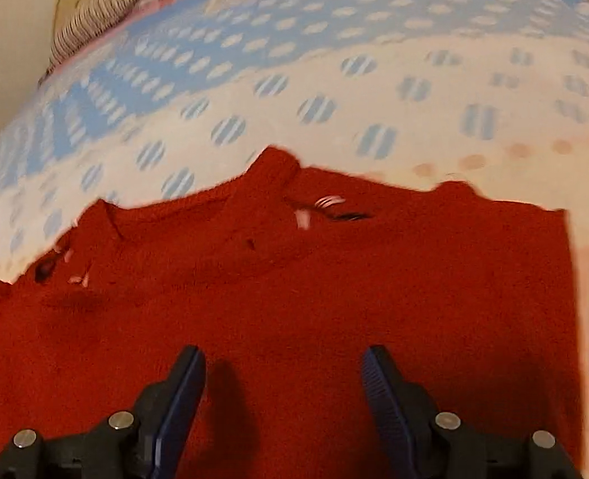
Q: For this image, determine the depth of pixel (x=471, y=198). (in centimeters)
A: 15.3
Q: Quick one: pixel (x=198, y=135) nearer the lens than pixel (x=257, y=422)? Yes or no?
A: No
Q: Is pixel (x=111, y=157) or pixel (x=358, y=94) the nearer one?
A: pixel (x=358, y=94)
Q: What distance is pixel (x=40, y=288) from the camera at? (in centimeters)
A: 21.5
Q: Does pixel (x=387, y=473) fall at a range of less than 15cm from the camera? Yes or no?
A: Yes
